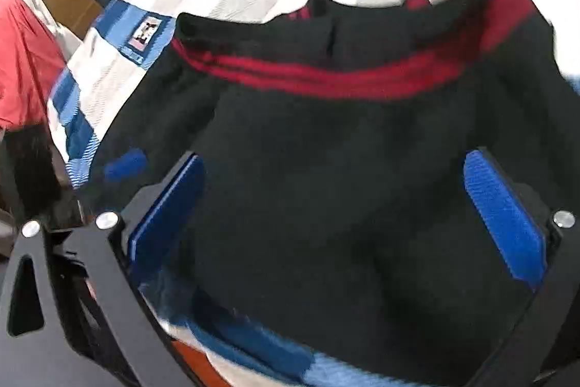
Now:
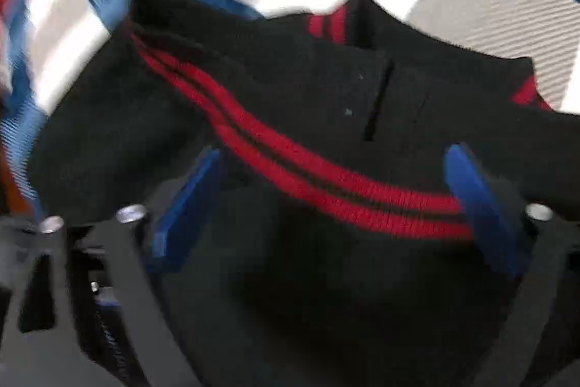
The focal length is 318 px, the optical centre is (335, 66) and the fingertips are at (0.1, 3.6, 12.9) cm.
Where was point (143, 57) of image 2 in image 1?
[187, 61]
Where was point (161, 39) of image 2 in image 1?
[199, 42]
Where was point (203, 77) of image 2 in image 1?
[231, 58]
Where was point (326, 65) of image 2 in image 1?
[300, 29]
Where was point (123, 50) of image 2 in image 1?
[175, 61]
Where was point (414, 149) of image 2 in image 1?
[361, 53]
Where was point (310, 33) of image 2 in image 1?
[290, 18]
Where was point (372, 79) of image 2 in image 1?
[326, 27]
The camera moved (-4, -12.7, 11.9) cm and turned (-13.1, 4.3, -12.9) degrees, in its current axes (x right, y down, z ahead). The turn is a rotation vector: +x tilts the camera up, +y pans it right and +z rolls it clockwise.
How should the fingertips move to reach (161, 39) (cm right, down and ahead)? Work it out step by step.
Same point in image 1: (199, 42)
Lens distortion: noticeable, but triangulation still works here
With the camera's turn undone = (199, 42) rotated by (13.1, -4.3, 12.9) degrees = (179, -72)
Disparity in y = -72 - 39 = -111 px
Pixels from centre = -72 - 66 = -138 px
Depth = (focal length * move down - pixels from centre * move ahead) / disparity = (318 * (-12.7) - (-138) * 11.9) / (-111) = (-4038.6 - (-1642.2)) / (-111) = -2396.4 / (-111) = 21.6 cm
Right of the camera: about -13.2 cm
Down from the camera: about -2.1 cm
From the fingertips = (right, down, depth) - fingertips = (-13.2, -2.1, 21.6) - (0.1, 3.6, 12.9) = (-13.3, -5.7, 8.7) cm
If I closed now, would that point be between the fingertips? no
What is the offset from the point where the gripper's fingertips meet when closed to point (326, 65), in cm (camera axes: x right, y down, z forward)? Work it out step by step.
Same point in image 1: (300, 29)
Lens distortion: small
With the camera's turn undone = (300, 29) rotated by (13.1, -4.3, 12.9) degrees = (291, -59)
Disparity in y = -59 - 65 = -124 px
Pixels from centre = -59 - 66 = -125 px
Depth = (focal length * move down - pixels from centre * move ahead) / disparity = (318 * (-12.7) - (-125) * 11.9) / (-124) = (-4038.6 - (-1487.5)) / (-124) = -2551.1 / (-124) = 20.6 cm
Right of the camera = (x - centre x) * depth / focal length = (326 - 335) * 20.6 / 318 = -0.6 cm
Down from the camera = (y - centre y) * depth / focal length = (65 - 66) * 20.6 / 318 = -0.1 cm
From the fingertips = (right, down, depth) - fingertips = (-0.6, -0.1, 20.6) - (0.1, 3.6, 12.9) = (-0.7, -3.7, 7.7) cm
If I closed now, would that point be between the fingertips? no
